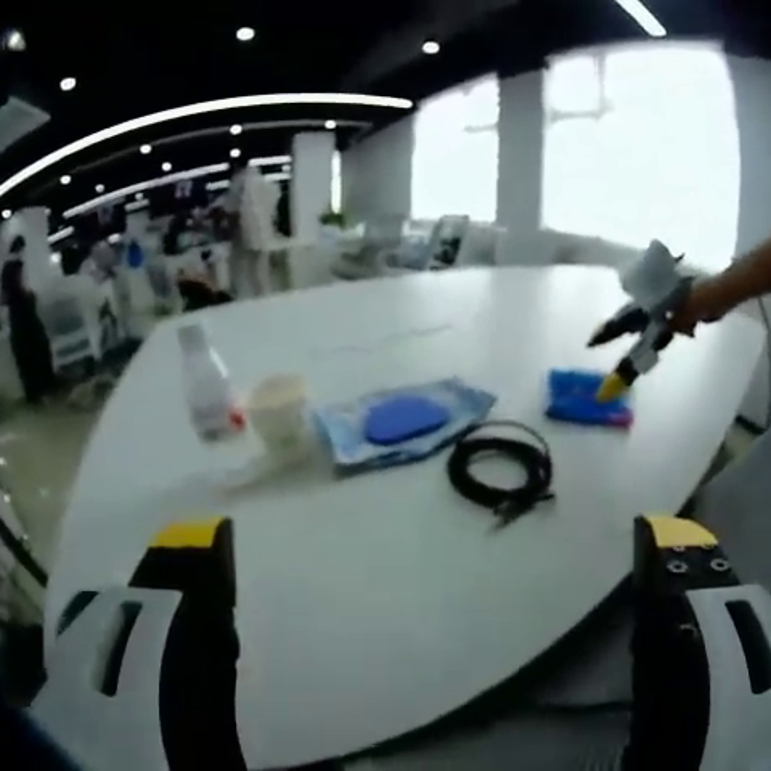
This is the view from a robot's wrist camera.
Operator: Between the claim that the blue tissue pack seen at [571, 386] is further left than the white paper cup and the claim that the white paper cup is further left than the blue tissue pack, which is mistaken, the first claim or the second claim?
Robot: the first claim
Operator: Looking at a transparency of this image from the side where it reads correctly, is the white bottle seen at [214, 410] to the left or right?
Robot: left
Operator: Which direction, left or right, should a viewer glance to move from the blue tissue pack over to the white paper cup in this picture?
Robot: left
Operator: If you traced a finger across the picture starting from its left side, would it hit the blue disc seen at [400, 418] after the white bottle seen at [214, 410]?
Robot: yes
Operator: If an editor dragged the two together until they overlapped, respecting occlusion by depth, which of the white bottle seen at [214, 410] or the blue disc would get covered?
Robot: the blue disc
